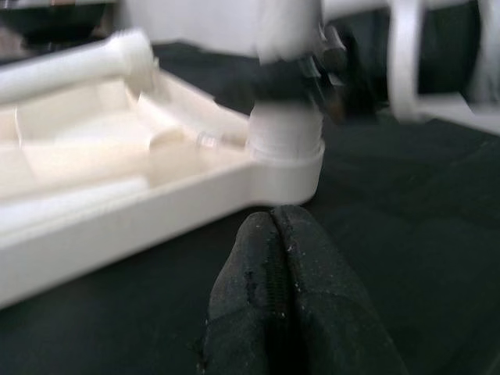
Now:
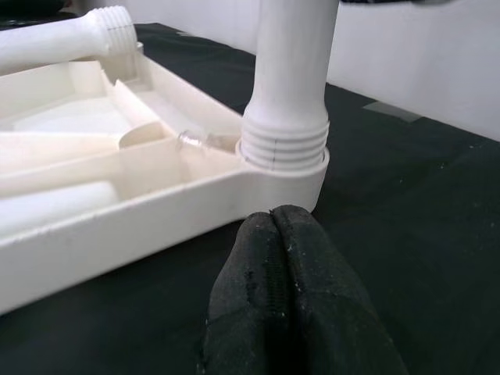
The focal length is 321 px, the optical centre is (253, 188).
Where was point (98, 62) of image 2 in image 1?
[121, 81]
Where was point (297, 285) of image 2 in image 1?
on the gripper
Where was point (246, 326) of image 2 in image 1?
on the gripper
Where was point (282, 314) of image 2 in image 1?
on the gripper
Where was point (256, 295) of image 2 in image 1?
on the gripper
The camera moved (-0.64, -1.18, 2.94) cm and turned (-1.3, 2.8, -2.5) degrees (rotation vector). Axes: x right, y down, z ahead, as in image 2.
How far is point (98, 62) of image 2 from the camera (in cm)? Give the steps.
Match in image 1: (121, 81)
Lens distortion: small
Corrected for the turn = (121, 81) rotated by (1.3, -2.8, 2.5) degrees = (106, 64)
Disparity in x = 106 - 98 = 8 px, too small to triangulate
Estimated depth ≈ 32.7 cm
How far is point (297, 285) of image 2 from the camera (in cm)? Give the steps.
Match in image 1: it moves with the camera, so can't triangulate
Estimated depth ≈ 6.3 cm
